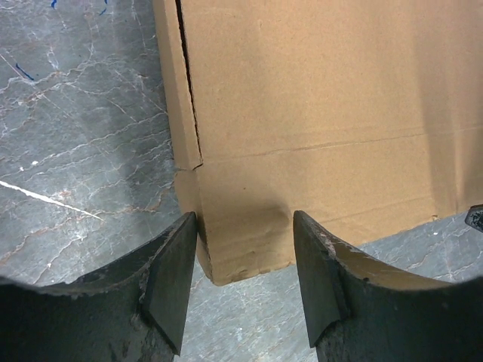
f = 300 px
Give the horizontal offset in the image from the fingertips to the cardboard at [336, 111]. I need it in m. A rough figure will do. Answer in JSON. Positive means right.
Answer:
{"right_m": 0.05}
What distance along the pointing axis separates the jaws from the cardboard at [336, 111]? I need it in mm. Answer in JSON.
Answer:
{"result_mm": 52}
